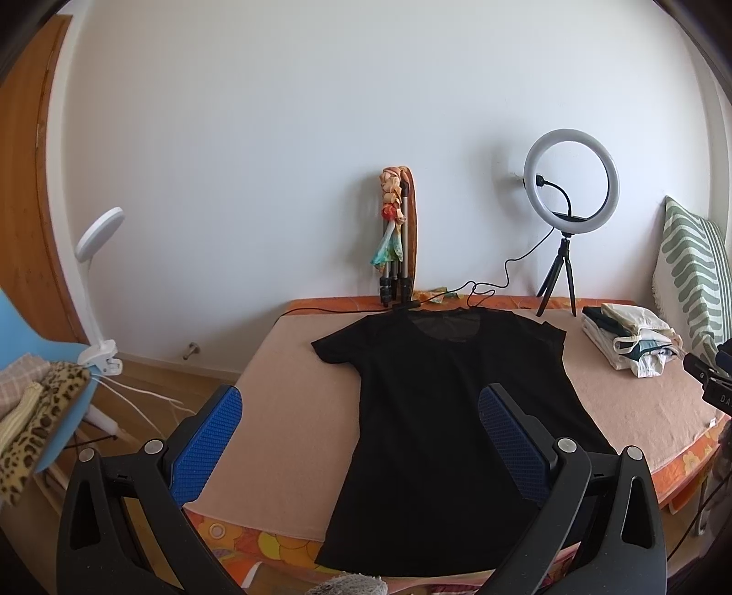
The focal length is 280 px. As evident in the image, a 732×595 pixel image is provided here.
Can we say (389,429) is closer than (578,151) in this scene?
Yes

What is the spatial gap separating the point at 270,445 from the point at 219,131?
753 mm

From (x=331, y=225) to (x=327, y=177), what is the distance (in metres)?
0.126

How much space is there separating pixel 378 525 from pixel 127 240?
3.743 feet

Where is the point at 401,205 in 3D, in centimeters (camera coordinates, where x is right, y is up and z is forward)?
(9.4, 22.4, 60.5)

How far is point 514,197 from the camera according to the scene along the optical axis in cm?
60.5

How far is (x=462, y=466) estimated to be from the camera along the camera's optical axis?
0.295 meters

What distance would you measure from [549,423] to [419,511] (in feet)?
0.793

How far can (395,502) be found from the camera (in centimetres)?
26.2

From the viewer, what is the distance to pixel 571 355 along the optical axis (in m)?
0.463

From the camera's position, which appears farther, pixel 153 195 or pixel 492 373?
pixel 153 195

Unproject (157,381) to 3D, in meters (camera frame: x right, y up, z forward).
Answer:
(-0.906, -0.343, 0.978)

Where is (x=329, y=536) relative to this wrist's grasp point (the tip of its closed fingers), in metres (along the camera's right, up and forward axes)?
(-0.033, -0.216, 0.094)

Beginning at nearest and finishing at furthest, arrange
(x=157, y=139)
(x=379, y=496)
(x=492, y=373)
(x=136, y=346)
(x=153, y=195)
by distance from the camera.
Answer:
(x=379, y=496) → (x=492, y=373) → (x=157, y=139) → (x=153, y=195) → (x=136, y=346)

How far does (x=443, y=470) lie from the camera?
0.960ft

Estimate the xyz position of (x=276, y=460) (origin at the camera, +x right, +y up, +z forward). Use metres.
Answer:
(-0.116, -0.216, 0.332)

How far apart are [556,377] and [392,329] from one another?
354 millimetres

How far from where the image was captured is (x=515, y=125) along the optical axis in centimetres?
51.4

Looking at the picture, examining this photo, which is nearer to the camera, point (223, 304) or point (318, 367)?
point (318, 367)

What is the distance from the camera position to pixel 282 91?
53.1 cm

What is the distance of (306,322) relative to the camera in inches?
26.39

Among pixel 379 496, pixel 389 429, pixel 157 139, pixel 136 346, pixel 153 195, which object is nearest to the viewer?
pixel 379 496

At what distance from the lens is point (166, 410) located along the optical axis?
33.07 inches

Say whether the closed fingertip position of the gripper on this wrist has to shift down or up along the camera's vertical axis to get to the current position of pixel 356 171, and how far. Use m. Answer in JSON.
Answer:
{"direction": "up", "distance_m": 0.354}

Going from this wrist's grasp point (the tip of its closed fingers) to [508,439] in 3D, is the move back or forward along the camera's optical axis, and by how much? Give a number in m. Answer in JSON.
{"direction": "back", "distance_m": 0.051}

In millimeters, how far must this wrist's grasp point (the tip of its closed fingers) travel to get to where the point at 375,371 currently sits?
350

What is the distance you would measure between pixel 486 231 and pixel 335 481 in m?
0.648
